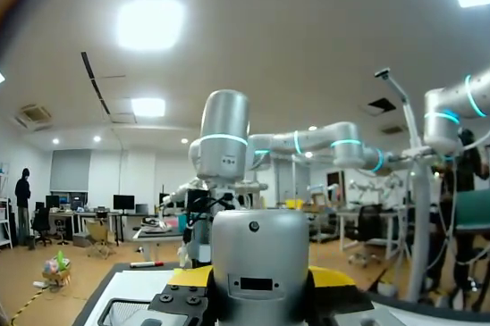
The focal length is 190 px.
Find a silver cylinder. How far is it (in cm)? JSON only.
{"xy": [225, 115], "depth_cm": 34.3}
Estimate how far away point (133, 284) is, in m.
0.400
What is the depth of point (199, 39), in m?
1.442
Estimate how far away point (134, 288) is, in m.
0.382
